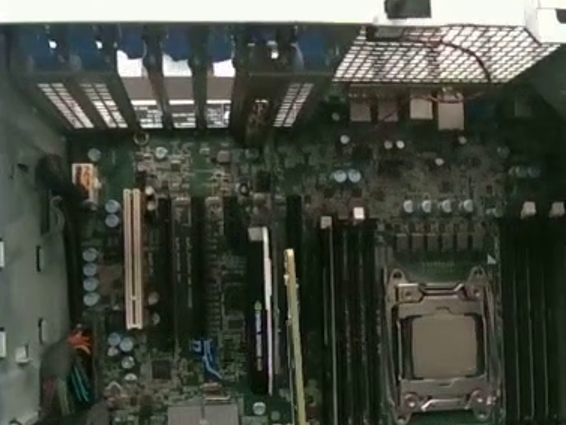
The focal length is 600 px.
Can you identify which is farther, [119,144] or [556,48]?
[119,144]

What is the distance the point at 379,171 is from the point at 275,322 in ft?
0.456

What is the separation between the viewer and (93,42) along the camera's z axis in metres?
0.266

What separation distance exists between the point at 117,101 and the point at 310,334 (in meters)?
0.184

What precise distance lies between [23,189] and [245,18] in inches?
5.43

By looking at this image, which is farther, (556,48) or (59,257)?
(59,257)

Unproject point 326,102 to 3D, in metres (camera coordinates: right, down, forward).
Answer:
(0.027, -0.069, 0.388)

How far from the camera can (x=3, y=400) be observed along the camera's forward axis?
0.244m

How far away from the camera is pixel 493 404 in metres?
0.389

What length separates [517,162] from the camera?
41.3 centimetres

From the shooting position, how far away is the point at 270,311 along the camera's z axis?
0.311m

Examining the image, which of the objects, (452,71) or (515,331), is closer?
(452,71)

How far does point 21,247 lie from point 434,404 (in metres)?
0.269

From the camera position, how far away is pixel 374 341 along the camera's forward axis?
1.263 feet

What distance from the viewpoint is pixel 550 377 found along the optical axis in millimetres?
396

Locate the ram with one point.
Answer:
(301, 352)

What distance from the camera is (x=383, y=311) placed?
15.20 inches

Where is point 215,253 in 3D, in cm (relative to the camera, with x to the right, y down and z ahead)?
(-4.3, 2.6, 38.1)

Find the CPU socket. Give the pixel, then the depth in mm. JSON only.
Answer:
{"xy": [440, 344], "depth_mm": 384}
